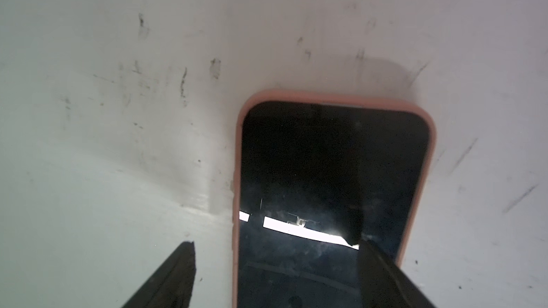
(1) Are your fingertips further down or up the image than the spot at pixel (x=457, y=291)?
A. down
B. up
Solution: B
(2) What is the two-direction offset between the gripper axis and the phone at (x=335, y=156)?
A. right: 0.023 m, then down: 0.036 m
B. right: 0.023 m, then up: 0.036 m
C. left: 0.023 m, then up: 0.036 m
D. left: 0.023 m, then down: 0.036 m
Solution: B
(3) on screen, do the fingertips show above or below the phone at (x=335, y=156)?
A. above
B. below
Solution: B
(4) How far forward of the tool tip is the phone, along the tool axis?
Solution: 0.013 m.
